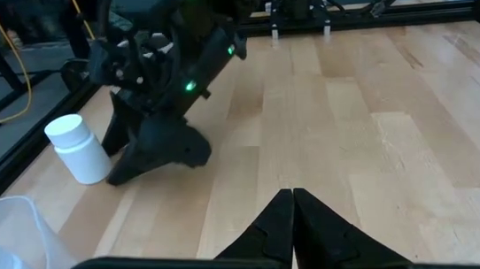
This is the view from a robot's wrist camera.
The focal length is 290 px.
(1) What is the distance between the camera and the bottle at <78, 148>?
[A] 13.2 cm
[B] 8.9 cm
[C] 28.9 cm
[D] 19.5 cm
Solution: C
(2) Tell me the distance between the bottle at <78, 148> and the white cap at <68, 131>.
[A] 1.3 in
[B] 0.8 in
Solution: B
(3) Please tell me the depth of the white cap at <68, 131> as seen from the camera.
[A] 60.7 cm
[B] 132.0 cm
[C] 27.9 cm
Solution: C
